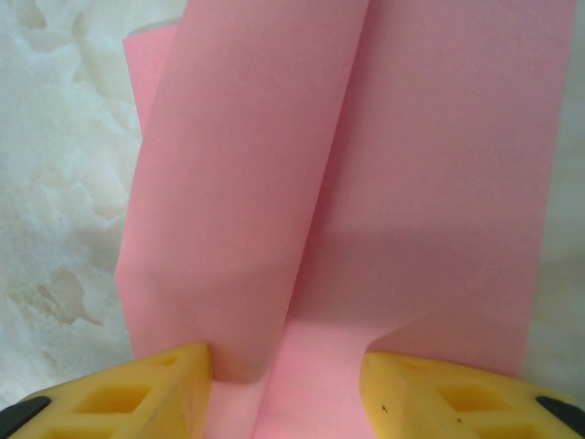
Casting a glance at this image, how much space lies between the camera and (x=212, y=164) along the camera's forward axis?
0.092 metres

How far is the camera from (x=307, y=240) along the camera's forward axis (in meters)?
0.087

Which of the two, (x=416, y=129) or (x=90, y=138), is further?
(x=90, y=138)

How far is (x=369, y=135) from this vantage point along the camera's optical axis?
0.238 ft

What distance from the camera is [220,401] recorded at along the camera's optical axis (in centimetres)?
11.2

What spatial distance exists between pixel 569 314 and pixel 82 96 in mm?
132

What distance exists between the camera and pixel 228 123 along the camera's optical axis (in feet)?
0.280

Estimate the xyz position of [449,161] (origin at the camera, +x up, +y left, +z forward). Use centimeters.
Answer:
(1.2, -2.9, 6.7)

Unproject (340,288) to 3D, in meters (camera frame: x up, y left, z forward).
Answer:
(-0.016, -0.012, 0.087)

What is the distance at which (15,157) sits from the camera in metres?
0.135

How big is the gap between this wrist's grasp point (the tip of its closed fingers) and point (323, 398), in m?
0.019

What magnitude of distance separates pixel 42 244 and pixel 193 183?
94 millimetres

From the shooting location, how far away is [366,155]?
0.243ft

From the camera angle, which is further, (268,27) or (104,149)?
(104,149)

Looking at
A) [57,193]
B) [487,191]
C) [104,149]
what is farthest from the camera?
[57,193]

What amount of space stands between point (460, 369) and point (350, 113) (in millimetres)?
57

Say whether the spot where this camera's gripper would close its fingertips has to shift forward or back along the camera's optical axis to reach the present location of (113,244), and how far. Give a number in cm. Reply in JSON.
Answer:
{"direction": "forward", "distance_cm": 3.0}

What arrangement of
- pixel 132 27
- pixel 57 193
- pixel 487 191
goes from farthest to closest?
1. pixel 57 193
2. pixel 132 27
3. pixel 487 191

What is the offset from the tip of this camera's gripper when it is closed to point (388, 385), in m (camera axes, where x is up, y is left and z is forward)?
(0.000, -0.020, -0.015)

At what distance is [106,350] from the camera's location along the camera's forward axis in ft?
0.500

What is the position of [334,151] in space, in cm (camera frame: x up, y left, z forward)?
(1.5, -0.9, 7.7)

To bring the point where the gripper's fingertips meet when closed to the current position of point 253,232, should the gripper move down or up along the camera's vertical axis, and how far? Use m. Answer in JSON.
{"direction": "up", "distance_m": 0.033}

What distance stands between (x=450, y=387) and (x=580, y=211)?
3.9 centimetres

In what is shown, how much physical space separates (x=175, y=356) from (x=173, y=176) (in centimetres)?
4.7

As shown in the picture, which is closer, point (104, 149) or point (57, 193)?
point (104, 149)

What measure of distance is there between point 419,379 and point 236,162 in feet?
0.205

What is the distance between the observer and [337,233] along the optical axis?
0.083m
